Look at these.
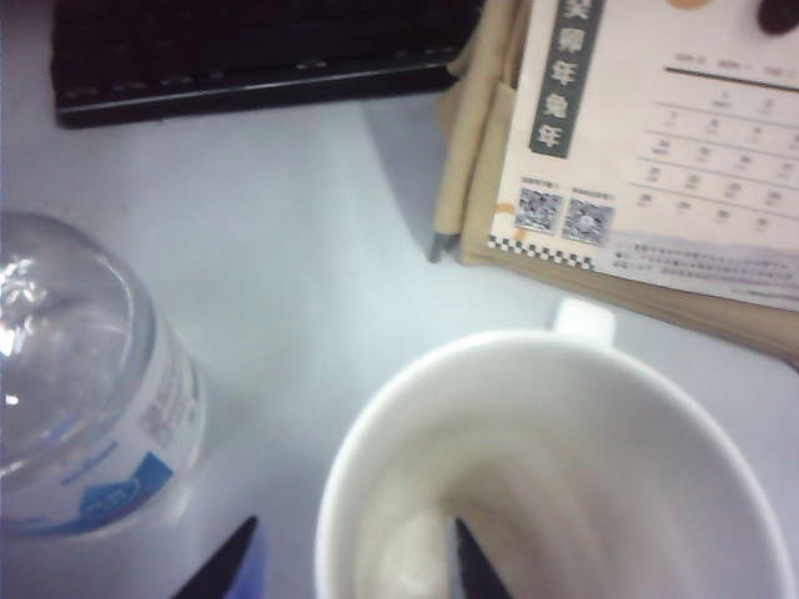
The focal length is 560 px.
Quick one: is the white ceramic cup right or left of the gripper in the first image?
Right.
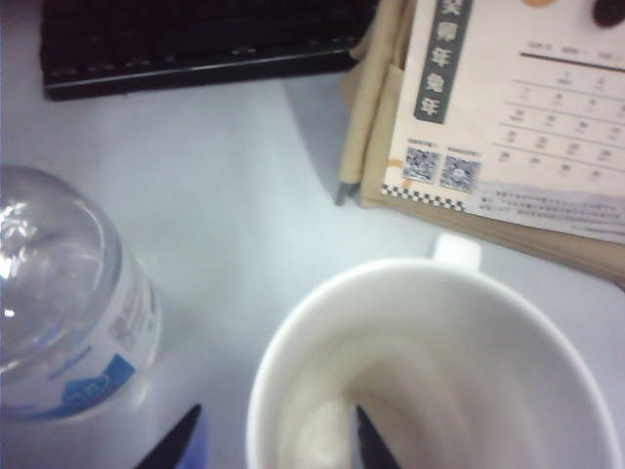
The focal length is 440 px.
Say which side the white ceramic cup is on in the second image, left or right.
Right.
